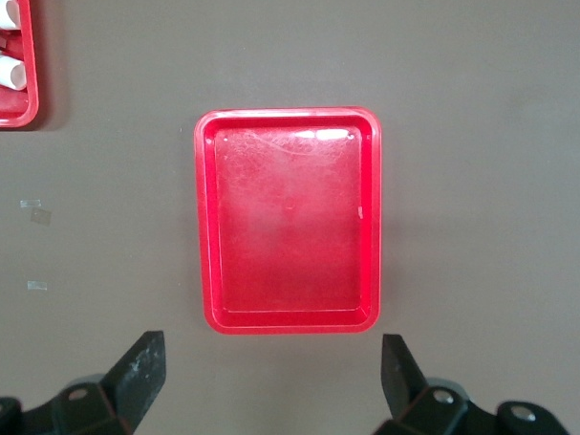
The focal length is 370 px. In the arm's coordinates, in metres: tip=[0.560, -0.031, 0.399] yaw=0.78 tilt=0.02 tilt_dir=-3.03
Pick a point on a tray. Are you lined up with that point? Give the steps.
Tray: at (290, 220)
Going straight down, the gripper lands at: (296, 219)
Gap right in the image ≈ -0.011 m
Gap up in the image ≈ -0.002 m
Image right, in the arm's axes = (cos(yaw), sin(yaw)) = (cos(0.78), sin(0.78)) = (0.711, 0.703)
Image up, in the arm's axes = (-sin(yaw), cos(yaw)) = (-0.703, 0.711)
Move = gap right * image right + gap up * image up = -0.011 * (0.711, 0.703) + (-0.002) * (-0.703, 0.711) = (-0.006, -0.009) m
Target = tip + move = (0.560, -0.031) + (-0.006, -0.009) = (0.554, -0.040) m
Length of the move = sqrt((-0.006)^2 + (-0.009)^2) = 0.011 m
Lined up (within 0.02 m)? 0.011 < 0.02, so yes
